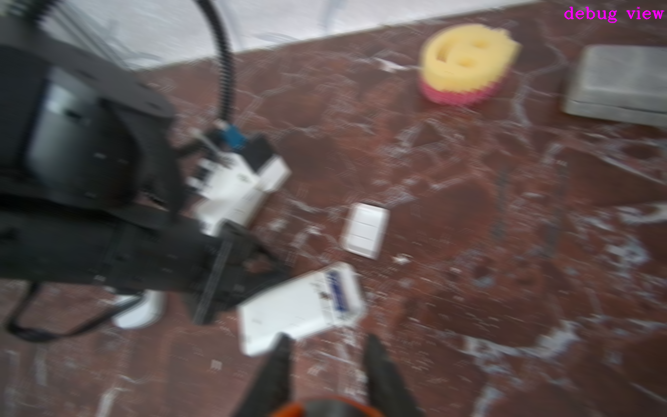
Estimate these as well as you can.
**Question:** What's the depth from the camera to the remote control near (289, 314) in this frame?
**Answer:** 23.8 cm

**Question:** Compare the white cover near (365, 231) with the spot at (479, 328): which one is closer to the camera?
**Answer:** the spot at (479, 328)

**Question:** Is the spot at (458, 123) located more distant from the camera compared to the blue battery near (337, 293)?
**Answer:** yep

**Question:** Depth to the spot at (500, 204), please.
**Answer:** 24.8 cm

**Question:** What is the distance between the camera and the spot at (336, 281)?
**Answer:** 24.5 cm

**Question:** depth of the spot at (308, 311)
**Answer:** 23.5 cm

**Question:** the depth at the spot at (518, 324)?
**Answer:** 20.3 cm

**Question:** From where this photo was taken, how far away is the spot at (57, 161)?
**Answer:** 10.8 cm

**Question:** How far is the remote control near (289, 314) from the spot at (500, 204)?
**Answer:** 24.6 cm

